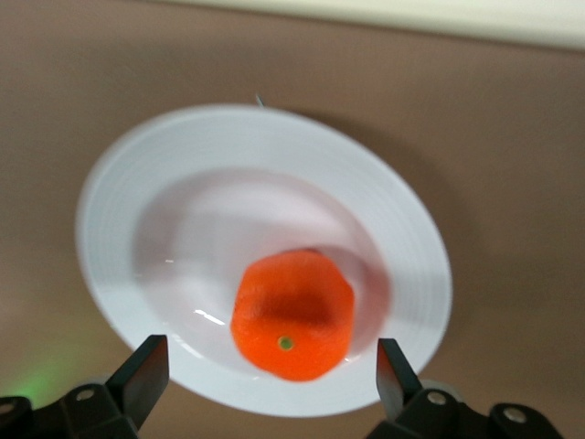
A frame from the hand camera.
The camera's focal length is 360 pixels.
Would the orange make it through a 8.7 cm-wide passage? Answer yes or no. yes
What's the camera depth reading for the plate? 19.4 cm
